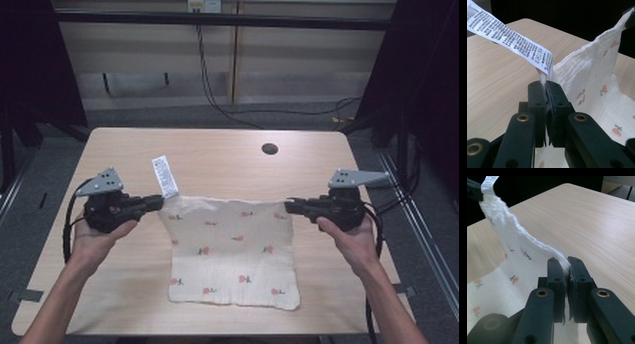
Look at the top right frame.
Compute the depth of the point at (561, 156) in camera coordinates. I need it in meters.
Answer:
Approx. 0.239 m
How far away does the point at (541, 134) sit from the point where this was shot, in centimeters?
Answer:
Approx. 7.6 cm
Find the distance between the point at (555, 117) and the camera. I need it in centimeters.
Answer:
Approx. 7.5 cm
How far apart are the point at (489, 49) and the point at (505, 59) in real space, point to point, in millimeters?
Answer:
Approx. 73 mm
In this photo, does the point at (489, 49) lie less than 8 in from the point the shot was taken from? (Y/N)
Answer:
N
